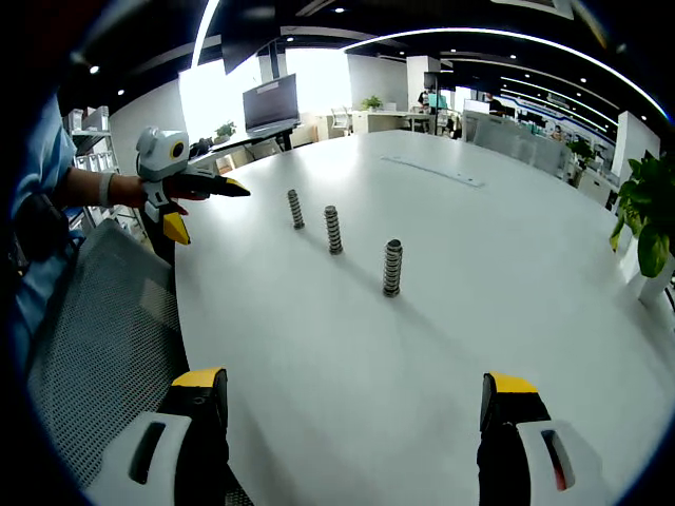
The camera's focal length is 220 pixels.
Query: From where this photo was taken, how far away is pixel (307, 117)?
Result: 3.42 m
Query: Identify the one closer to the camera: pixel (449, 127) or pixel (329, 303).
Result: Pixel (329, 303)
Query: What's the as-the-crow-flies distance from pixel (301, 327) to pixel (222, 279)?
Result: 0.14 m
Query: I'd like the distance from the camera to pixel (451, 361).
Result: 0.16 m
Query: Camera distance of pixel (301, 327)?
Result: 0.20 m
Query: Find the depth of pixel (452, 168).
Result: 0.51 m
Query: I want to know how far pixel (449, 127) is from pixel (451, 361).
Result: 4.71 m
